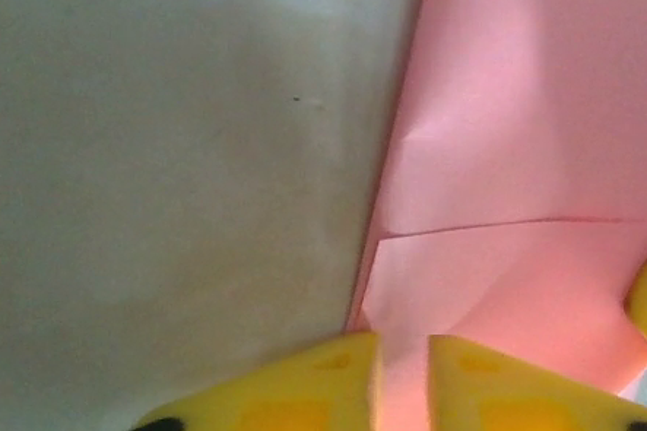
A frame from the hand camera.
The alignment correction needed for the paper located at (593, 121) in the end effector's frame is 34 mm right and 31 mm up.
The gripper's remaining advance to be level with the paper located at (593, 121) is 28 mm.
